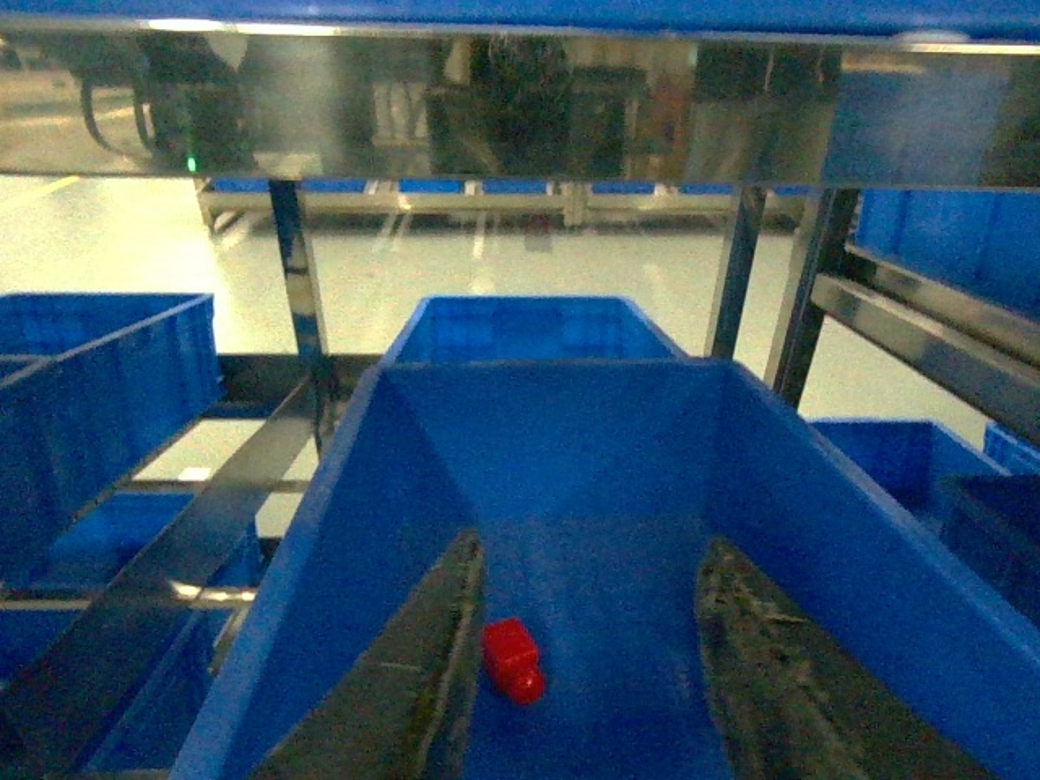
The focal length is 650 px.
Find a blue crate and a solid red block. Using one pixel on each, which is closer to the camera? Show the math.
Blue crate: pixel (449, 329), depth ≈ 102.1 cm
Solid red block: pixel (511, 650), depth ≈ 45.8 cm
Comparison: 45.8 < 102.1
Closer to the camera: solid red block
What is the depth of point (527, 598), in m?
0.562
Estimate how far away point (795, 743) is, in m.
0.069
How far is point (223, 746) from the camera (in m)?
0.231
